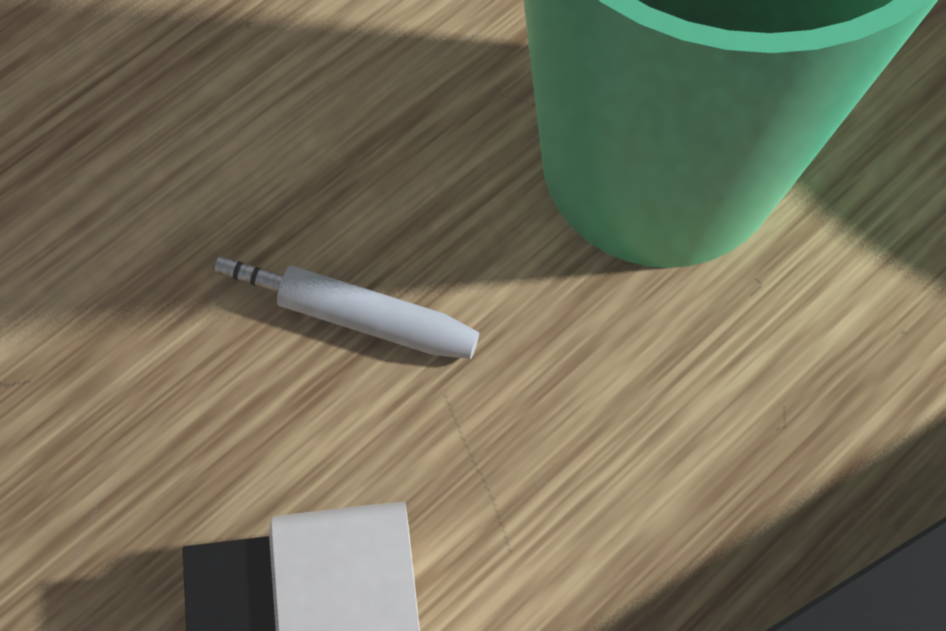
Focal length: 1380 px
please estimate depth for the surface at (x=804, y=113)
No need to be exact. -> approximately 20 cm
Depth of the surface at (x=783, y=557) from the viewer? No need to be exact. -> approximately 24 cm
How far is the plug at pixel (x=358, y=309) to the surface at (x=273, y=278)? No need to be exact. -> approximately 2 cm
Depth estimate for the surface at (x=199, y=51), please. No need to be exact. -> approximately 28 cm
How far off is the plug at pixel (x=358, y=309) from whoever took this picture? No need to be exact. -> approximately 25 cm
